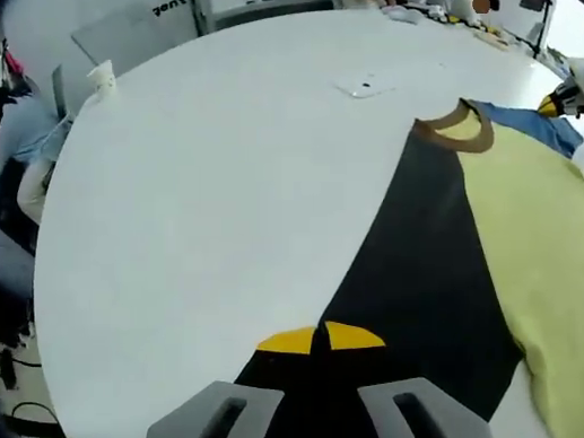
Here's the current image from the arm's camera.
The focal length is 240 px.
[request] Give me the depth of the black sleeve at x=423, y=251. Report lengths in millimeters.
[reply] The depth is 138mm.
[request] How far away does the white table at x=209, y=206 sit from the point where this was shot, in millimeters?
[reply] Around 176mm.
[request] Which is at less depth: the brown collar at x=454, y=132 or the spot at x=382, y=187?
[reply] The spot at x=382, y=187, it seems.
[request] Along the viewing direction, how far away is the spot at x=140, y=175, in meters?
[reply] The depth is 0.207m.
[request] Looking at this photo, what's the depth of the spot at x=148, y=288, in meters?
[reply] 0.144m.
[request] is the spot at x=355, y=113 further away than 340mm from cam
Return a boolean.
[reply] False
